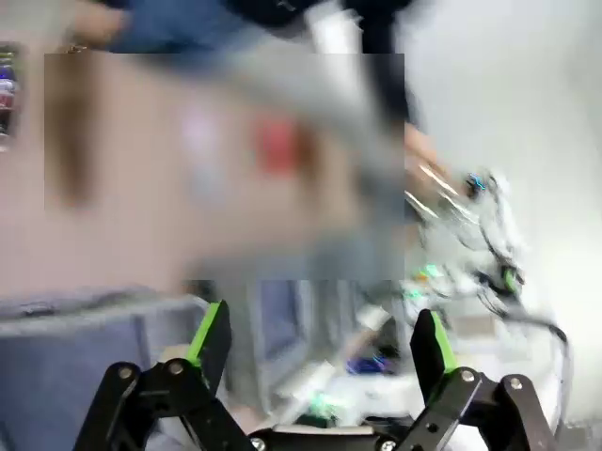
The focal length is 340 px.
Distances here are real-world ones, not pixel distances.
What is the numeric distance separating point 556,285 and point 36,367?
3655 mm

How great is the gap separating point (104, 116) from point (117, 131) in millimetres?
26

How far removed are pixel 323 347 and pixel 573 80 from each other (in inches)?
132.81

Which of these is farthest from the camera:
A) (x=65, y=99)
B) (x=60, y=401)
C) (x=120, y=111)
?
(x=120, y=111)

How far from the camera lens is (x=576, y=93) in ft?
7.380

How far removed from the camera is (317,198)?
0.824 meters

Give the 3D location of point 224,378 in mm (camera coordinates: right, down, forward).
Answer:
(-110, 212, 451)

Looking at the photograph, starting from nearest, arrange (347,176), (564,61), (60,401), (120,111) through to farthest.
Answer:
(60,401), (120,111), (347,176), (564,61)

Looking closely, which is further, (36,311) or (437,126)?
(437,126)

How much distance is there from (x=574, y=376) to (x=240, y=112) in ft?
13.011

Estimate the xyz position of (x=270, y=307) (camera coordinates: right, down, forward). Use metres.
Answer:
(-0.054, 0.137, 0.591)

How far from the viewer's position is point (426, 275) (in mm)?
2366

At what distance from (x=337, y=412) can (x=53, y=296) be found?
2.814ft

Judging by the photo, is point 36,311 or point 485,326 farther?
point 485,326

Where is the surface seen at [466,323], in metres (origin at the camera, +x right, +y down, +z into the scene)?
(1.396, 0.789, 2.583)

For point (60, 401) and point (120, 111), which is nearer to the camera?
point (60, 401)

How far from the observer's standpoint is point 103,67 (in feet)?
1.235

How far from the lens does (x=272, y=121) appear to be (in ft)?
2.328

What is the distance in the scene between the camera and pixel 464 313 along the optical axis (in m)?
2.603

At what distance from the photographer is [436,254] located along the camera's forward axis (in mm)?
2807

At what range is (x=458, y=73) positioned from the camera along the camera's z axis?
105.12 inches

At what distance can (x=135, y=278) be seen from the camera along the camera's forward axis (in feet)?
1.271

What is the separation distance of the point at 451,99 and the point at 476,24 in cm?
80.5
